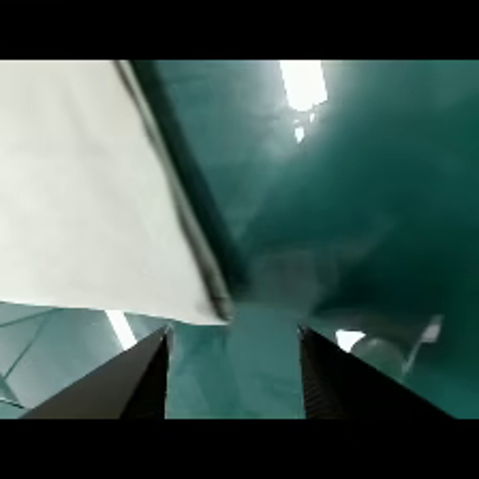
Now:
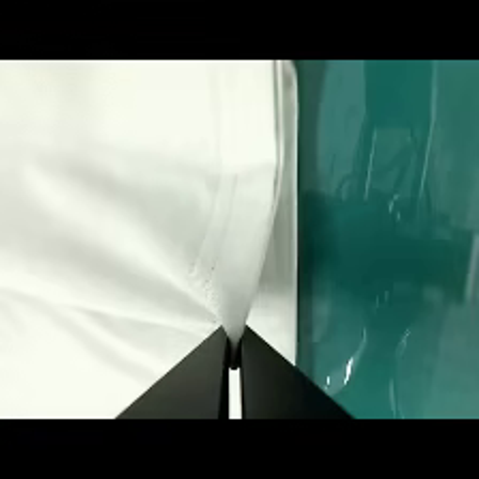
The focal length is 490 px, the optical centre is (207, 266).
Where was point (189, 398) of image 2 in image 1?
on the gripper
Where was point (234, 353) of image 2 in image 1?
on the gripper
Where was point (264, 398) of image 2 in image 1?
on the gripper
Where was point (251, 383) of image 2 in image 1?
on the gripper
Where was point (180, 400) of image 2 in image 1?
on the gripper
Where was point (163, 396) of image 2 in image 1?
on the gripper
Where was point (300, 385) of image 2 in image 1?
on the gripper
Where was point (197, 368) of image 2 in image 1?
on the gripper
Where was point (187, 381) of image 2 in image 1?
on the gripper
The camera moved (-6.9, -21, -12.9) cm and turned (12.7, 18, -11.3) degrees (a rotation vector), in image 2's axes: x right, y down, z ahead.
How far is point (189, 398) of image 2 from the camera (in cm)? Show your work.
In image 1: it moves with the camera, so can't triangulate
Depth ≈ 11.2 cm
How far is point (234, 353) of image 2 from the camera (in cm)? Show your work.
In image 1: it moves with the camera, so can't triangulate
Depth ≈ 15.1 cm
